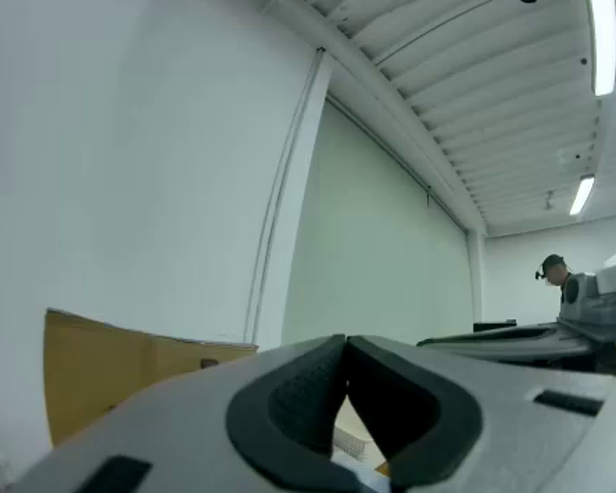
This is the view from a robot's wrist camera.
- the spot at pixel [415, 75] depth estimate: 1.30 m
- the spot at pixel [292, 46] depth estimate: 1.00 m
- the spot at pixel [433, 250] depth estimate: 2.19 m
- the spot at pixel [267, 93] depth estimate: 0.85 m
- the spot at pixel [387, 217] depth estimate: 1.65 m
